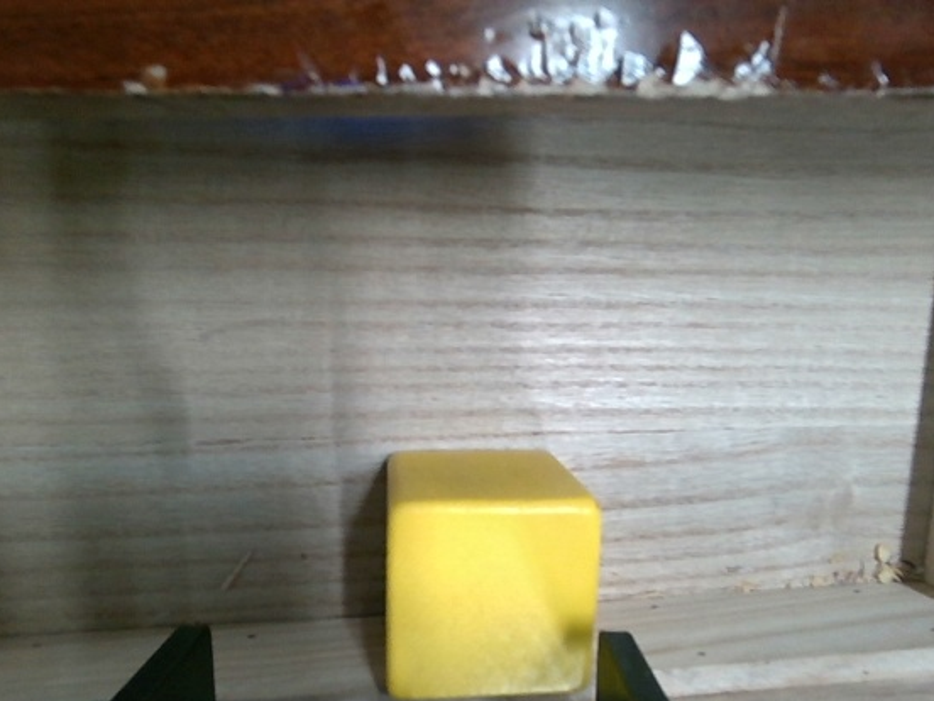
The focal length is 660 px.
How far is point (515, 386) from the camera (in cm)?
19.0
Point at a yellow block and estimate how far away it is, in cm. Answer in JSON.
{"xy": [493, 573], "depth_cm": 15.0}
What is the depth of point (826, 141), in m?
0.188
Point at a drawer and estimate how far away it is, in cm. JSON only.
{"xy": [417, 305], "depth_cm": 18.3}
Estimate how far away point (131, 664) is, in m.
0.177
